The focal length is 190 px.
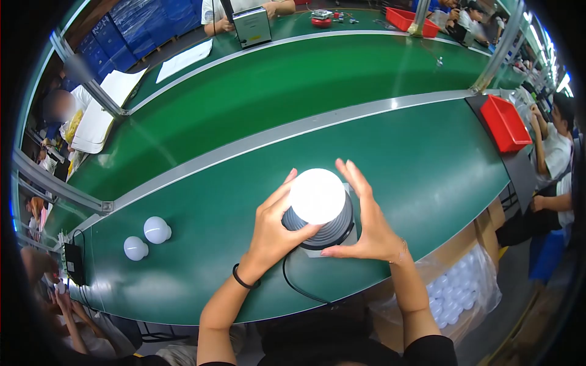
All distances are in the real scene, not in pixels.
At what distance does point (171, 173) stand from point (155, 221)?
129mm

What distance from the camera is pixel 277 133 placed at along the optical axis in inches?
15.96

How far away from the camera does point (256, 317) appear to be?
28.9cm

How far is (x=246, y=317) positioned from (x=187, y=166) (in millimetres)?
357

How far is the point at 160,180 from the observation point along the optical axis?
1.250ft

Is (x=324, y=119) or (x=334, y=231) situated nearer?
(x=334, y=231)

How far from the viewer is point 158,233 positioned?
0.306 metres

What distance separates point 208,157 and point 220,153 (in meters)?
0.032

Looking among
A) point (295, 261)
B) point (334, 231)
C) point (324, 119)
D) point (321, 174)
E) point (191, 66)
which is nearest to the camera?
point (321, 174)

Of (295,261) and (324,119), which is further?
(324,119)

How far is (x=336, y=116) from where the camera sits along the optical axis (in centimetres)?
42.6

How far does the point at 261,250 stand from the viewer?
224 mm

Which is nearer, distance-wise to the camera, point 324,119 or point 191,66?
point 324,119

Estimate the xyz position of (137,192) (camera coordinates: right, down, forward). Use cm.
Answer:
(-45.3, 2.8, 37.5)

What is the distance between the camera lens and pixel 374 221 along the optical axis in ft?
0.721

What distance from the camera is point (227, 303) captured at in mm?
232

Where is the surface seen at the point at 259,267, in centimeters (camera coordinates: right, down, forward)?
(-5.3, 11.2, 22.5)

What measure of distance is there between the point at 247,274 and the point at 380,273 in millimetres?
247

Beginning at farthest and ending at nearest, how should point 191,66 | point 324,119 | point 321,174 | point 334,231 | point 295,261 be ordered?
point 191,66
point 324,119
point 295,261
point 334,231
point 321,174

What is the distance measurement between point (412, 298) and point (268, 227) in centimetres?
27.3

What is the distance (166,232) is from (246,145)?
269 mm

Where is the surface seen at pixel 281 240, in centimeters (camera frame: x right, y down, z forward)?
(-2.2, 7.1, 22.2)

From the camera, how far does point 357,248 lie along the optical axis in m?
0.225
